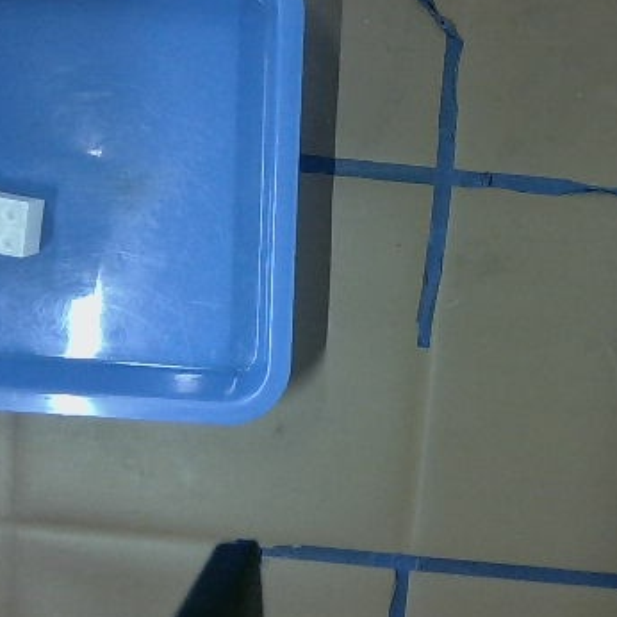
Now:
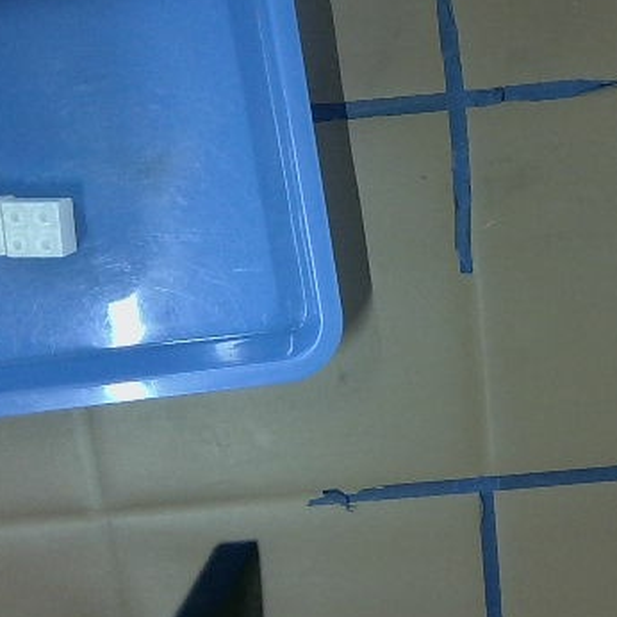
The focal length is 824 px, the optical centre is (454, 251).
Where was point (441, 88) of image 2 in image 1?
[431, 162]
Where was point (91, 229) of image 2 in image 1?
[57, 234]
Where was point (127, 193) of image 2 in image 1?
[101, 206]
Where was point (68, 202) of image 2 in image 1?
[40, 204]
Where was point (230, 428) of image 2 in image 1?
[156, 460]
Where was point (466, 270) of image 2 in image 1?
[423, 344]
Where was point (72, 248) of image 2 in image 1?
[33, 250]
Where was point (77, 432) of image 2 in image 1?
[0, 435]
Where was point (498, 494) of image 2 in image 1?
[414, 575]
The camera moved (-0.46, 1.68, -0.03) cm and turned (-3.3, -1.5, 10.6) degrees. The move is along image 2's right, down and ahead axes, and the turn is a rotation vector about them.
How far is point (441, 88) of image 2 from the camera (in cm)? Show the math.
Match in image 1: (431, 162)
Lens distortion: small
With the camera's turn undone = (431, 162) rotated by (3.3, 1.5, -10.6) degrees = (432, 118)
Disparity in y = 118 - 88 = 30 px
Pixels from centre = 118 - 251 = -133 px
Depth = (focal length * move down - pixels from centre * move ahead) / disparity = (824 * 1.68 - (-133) * (-0.03)) / 30 = (1384.32 - 3.99) / 30 = 1380.33 / 30 = 46.0 cm
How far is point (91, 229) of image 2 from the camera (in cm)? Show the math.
Match in image 1: (57, 234)
Lens distortion: small
With the camera's turn undone = (57, 234) rotated by (3.3, 1.5, -10.6) degrees = (82, 258)
Disparity in y = 258 - 229 = 29 px
Pixels from centre = 258 - 251 = 7 px
Depth = (focal length * move down - pixels from centre * move ahead) / disparity = (824 * 1.68 - 7 * (-0.03)) / 29 = (1384.32 - (-0.21)) / 29 = 1384.53 / 29 = 47.7 cm
